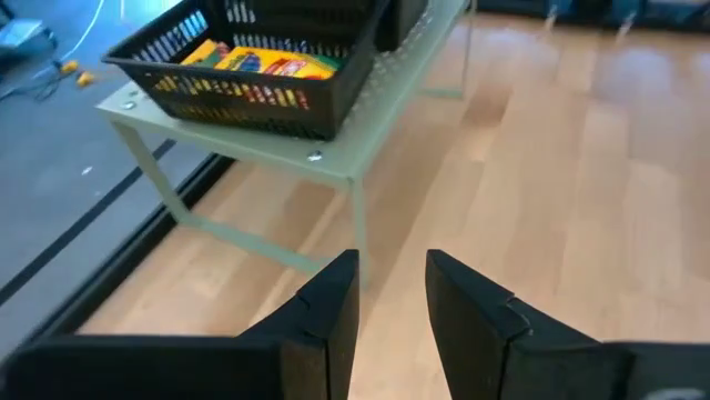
<question>Between point [359, 116] and point [621, 315], what's the distance in cm?</question>
<answer>roughly 26.5 centimeters</answer>
<question>Between point [314, 70] and point [544, 235], what's the distance in cm?</question>
<answer>roughly 26.1 centimeters</answer>
<question>Between point [90, 149] and point [692, 147], what's the distance in cm?</question>
<answer>roughly 230.4 centimeters</answer>
<question>Hey, which is nearer the camera, point [692, 147] or point [544, 235]?</question>
<answer>point [544, 235]</answer>
<question>Verify: point [280, 146] has smaller depth from the camera than point [90, 149]. Reply YES or NO.</question>
<answer>YES</answer>
